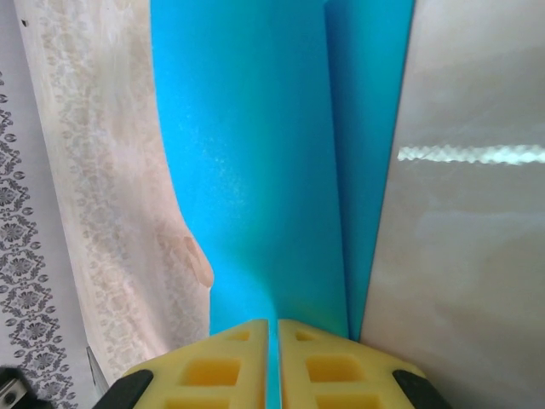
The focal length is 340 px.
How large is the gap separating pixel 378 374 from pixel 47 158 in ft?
2.041

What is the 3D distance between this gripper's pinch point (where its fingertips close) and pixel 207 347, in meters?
0.026

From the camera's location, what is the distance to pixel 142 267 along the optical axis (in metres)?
0.211

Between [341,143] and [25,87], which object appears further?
[25,87]

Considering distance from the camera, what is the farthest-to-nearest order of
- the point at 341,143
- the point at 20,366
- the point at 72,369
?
the point at 72,369
the point at 20,366
the point at 341,143

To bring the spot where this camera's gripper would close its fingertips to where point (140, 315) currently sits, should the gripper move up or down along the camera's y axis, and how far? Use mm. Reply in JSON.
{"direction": "down", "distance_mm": 42}

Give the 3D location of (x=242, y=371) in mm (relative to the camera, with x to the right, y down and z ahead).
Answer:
(-6, 31, 64)

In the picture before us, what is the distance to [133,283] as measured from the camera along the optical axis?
23.7cm

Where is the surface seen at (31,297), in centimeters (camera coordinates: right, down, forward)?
(-40.5, 15.0, 55.4)

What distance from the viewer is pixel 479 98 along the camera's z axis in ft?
0.167

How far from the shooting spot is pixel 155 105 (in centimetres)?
14.6

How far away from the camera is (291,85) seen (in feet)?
0.255

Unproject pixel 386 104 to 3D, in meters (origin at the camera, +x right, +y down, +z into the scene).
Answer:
(0.021, -0.020, 0.063)

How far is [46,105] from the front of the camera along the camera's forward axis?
41.3 cm

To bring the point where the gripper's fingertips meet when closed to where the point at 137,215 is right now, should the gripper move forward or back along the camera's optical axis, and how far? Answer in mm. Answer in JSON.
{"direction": "forward", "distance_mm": 104}

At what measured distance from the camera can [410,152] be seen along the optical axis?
6.1 cm

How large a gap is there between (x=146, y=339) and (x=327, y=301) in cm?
19.7

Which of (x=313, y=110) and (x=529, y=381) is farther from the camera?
(x=313, y=110)

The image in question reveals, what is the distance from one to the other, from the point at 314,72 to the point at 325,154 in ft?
0.060

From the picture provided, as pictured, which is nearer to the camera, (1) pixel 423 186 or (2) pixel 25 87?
(1) pixel 423 186

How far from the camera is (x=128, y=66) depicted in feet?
0.538

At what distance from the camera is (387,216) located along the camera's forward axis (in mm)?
67

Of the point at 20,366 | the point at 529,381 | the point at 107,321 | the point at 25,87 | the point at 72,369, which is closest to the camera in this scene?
the point at 529,381

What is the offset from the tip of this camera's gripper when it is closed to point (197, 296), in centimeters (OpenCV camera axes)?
(-3.5, 0.5, 5.8)

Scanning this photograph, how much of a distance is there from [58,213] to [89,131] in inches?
14.93

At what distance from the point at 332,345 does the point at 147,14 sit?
0.462ft

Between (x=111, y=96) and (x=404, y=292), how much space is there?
0.194 meters
